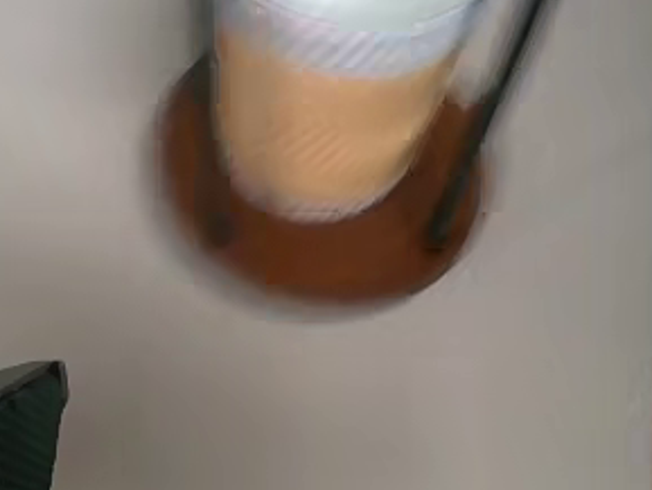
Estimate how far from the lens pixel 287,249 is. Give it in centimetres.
I'd estimate 26 centimetres.

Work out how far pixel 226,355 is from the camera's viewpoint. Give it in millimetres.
Looks like 247 millimetres.

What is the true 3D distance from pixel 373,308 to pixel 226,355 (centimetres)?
Straight line: 5 centimetres.

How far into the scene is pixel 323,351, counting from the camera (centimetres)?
25 centimetres or so.

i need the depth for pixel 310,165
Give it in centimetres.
The camera is 25 centimetres from pixel 310,165.

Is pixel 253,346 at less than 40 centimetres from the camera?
Yes.

